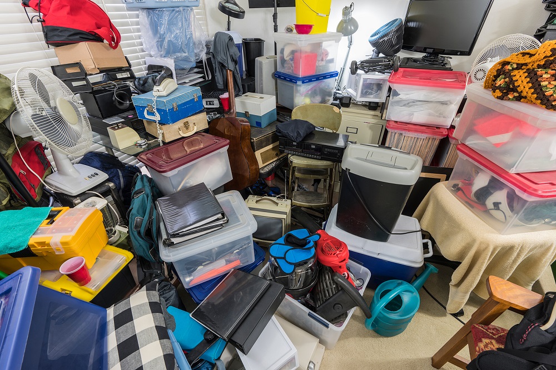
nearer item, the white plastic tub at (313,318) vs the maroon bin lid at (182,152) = white plastic tub
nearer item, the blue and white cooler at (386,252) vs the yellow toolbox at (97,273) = yellow toolbox
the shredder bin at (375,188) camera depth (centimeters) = 134.0
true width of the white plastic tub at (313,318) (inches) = 16.4
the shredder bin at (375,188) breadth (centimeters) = 32.0
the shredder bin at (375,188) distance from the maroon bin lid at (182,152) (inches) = 39.6
